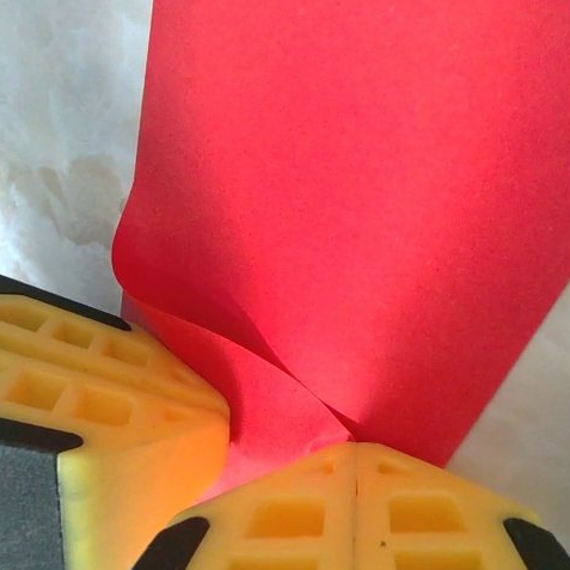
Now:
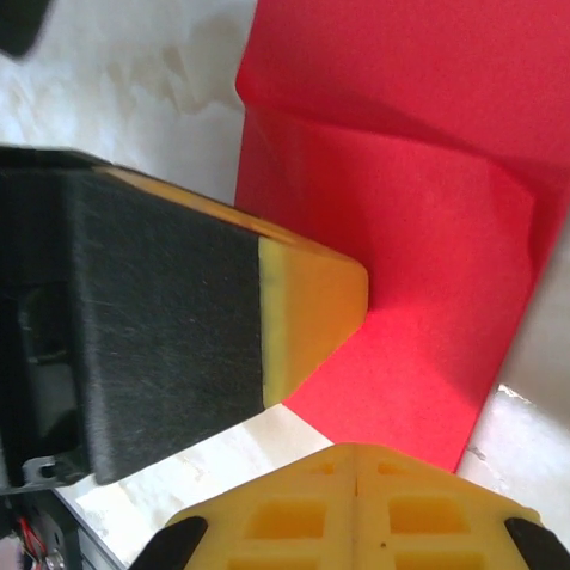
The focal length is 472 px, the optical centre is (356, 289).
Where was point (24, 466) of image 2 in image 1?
out of view
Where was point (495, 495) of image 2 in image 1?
on the gripper
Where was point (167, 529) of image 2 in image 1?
on the gripper
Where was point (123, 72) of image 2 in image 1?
[0, 169]
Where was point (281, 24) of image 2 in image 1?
[159, 198]
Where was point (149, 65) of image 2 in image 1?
[27, 175]
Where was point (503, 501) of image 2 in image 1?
on the gripper
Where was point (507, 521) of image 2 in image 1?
on the gripper
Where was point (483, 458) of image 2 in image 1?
out of view
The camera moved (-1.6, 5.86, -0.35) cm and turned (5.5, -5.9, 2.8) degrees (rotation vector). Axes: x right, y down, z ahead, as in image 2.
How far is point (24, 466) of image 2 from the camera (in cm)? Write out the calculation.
Match in image 1: out of view, so can't triangulate
Depth ≈ 8.5 cm
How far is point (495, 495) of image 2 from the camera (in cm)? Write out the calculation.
Match in image 1: it moves with the camera, so can't triangulate
Depth ≈ 6.9 cm
